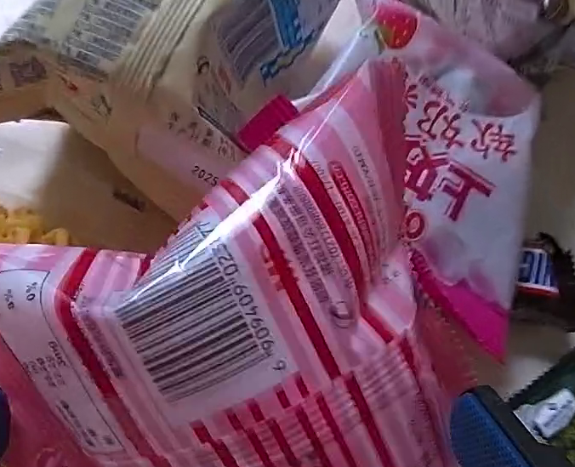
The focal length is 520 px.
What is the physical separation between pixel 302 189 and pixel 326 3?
0.317 ft

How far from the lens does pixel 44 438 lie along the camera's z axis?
0.310 feet

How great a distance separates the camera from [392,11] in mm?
162

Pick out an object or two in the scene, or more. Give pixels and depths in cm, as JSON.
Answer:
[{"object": "chocolate bar", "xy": [543, 279], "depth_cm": 17.1}, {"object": "pink striped packet", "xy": [233, 329], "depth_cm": 9.2}]

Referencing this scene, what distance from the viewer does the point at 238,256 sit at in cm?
9.2

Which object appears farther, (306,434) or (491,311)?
(491,311)

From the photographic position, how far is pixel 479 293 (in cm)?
15.3

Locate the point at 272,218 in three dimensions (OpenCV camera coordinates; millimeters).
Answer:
(-3, -3, 95)

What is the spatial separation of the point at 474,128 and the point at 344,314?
96mm

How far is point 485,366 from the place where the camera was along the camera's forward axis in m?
0.17

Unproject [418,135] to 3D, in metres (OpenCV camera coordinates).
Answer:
(0.042, -0.031, 0.160)

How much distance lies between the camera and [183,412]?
0.09 meters

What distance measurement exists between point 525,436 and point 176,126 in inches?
4.35

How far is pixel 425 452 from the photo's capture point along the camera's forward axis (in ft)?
0.35

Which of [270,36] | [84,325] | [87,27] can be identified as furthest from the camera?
[270,36]

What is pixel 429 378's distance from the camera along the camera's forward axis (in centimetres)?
10.5

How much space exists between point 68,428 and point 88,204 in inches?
3.40

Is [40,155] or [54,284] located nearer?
[54,284]
